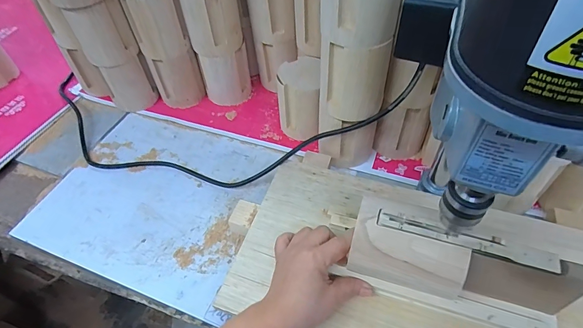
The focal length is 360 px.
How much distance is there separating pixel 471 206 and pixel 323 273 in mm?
143

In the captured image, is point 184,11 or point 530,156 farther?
point 184,11

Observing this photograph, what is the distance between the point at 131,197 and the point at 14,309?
0.892 metres

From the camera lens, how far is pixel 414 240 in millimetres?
319

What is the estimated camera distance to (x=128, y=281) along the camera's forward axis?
0.429 metres

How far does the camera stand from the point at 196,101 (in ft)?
2.068

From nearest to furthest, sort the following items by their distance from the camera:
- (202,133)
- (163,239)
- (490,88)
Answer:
(490,88)
(163,239)
(202,133)

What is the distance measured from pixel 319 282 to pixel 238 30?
1.287ft

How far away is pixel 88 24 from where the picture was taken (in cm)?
49.2

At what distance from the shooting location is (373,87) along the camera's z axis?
1.337ft

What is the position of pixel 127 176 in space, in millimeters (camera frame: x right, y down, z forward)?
(-244, 19, 531)

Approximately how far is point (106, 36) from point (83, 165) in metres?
0.195

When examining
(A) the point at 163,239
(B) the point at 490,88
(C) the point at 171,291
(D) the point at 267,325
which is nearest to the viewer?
(B) the point at 490,88

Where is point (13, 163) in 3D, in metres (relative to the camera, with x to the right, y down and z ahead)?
(-0.434, 0.000, 0.559)

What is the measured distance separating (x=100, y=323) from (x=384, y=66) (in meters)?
1.112

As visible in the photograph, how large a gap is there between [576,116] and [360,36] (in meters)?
0.241

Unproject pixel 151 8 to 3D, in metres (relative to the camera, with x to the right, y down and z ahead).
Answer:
(-0.191, -0.212, 0.487)

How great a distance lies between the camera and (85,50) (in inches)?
20.72

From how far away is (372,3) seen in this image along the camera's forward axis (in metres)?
0.336

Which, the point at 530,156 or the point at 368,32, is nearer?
the point at 530,156

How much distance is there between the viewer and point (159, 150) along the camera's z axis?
562 millimetres

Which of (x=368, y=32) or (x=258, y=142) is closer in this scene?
(x=368, y=32)

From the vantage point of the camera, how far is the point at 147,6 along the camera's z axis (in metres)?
0.485
